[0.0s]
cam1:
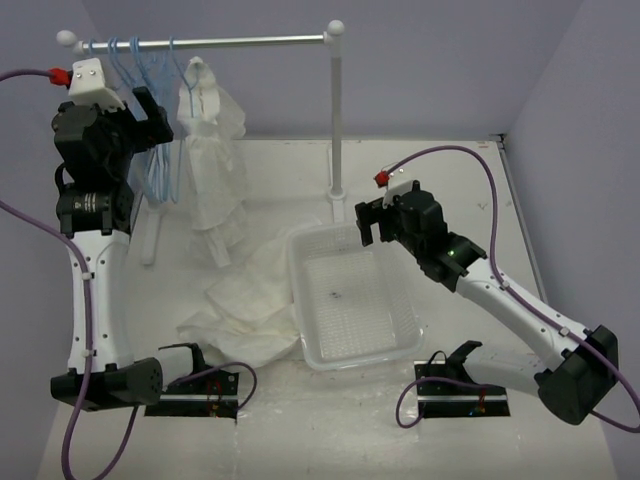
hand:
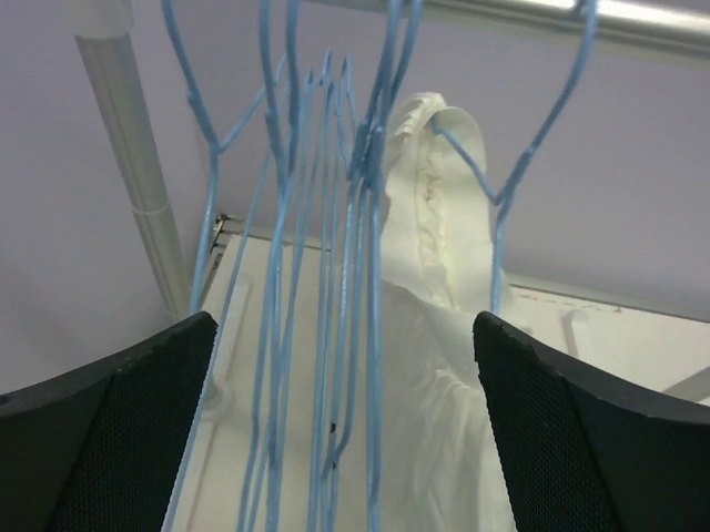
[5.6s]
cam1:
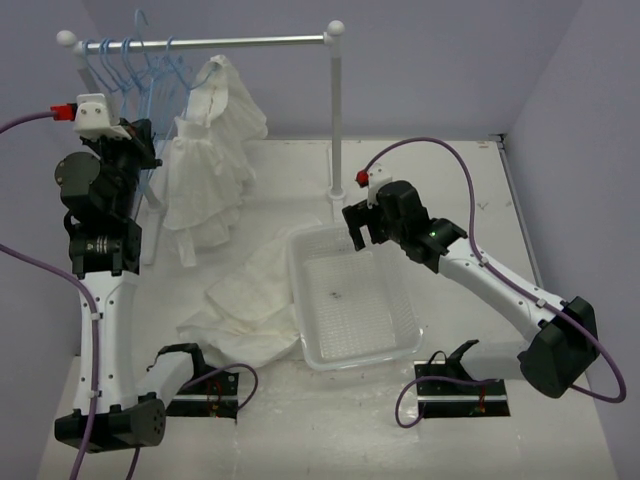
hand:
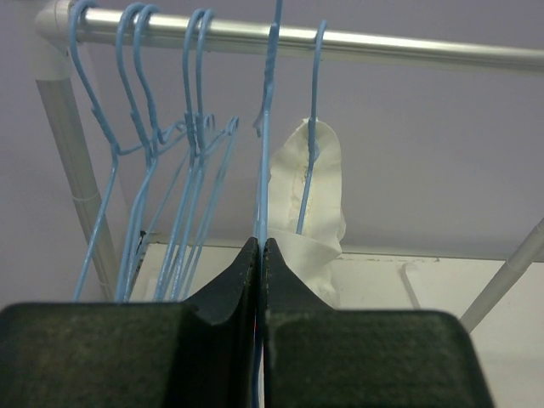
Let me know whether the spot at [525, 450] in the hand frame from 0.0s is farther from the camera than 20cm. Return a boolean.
false
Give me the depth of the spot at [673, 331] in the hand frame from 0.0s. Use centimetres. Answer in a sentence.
The spot at [673, 331] in the hand frame from 0.0s has a depth from the camera of 70.7cm.
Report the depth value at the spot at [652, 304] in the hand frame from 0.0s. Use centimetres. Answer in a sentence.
The spot at [652, 304] in the hand frame from 0.0s is at a depth of 73.9cm.
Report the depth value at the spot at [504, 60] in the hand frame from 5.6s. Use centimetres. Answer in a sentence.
The estimated depth of the spot at [504, 60] in the hand frame from 5.6s from the camera is 23.1cm.
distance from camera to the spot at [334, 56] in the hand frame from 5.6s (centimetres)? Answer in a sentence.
The spot at [334, 56] in the hand frame from 5.6s lies at roughly 22.0cm from the camera.
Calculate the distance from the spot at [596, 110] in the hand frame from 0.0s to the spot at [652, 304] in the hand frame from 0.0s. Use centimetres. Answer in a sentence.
Going straight from the spot at [596, 110] in the hand frame from 0.0s to the spot at [652, 304] in the hand frame from 0.0s covers 42.1cm.
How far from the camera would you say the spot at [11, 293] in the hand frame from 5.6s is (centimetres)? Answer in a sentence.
From the lens, the spot at [11, 293] in the hand frame from 5.6s is about 40.0cm away.
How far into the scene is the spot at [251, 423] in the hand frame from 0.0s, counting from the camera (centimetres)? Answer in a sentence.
Seen from the camera, the spot at [251, 423] in the hand frame from 0.0s lies at a depth of 54.5cm.
